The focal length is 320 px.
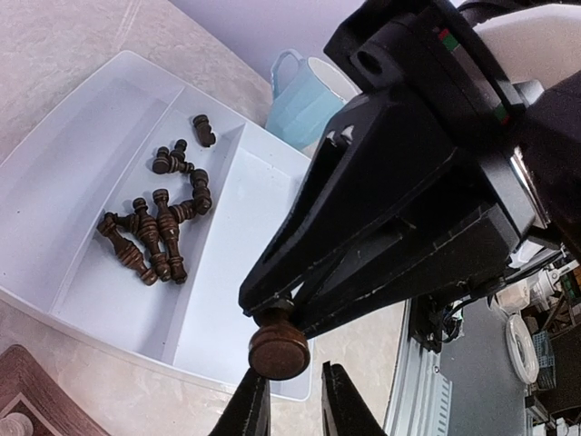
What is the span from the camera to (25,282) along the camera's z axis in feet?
0.517

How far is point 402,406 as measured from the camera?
12.13 inches

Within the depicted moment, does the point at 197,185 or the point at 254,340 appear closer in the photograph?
the point at 254,340

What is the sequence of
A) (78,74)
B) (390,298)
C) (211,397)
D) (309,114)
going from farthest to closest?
1. (309,114)
2. (78,74)
3. (211,397)
4. (390,298)

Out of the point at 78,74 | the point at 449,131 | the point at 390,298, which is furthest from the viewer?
the point at 78,74

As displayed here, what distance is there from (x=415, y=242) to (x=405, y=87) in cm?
4.2

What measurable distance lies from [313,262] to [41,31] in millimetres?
419

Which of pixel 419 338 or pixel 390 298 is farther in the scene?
pixel 419 338

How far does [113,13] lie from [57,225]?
0.354 metres

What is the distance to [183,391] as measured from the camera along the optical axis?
0.635ft

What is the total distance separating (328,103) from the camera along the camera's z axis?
0.345 metres

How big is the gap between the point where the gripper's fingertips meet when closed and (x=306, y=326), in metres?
0.017

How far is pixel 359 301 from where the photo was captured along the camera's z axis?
0.302 feet

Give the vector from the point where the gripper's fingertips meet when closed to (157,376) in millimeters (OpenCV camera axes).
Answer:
(-93, 57, 94)

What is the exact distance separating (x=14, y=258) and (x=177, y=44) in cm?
36.9

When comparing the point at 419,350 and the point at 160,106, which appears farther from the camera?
the point at 419,350

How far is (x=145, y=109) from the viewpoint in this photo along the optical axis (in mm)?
298

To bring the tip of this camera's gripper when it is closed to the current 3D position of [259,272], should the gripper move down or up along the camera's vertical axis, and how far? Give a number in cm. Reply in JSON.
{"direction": "up", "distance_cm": 3.5}

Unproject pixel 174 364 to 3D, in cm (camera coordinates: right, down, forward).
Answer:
(-8.1, 10.2, 19.8)

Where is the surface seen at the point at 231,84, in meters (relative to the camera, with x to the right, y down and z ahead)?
(-0.087, -0.192, 0.428)

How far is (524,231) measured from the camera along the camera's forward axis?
0.246 ft

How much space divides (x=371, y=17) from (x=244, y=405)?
0.340 ft

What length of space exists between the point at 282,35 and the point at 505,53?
53.9 centimetres

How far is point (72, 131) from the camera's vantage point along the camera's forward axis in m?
0.232

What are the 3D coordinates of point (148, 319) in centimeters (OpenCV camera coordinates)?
(-10.1, 7.1, 20.4)

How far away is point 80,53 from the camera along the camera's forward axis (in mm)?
279

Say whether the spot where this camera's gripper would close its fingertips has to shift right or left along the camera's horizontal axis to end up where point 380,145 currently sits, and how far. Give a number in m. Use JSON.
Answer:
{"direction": "right", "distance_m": 0.019}
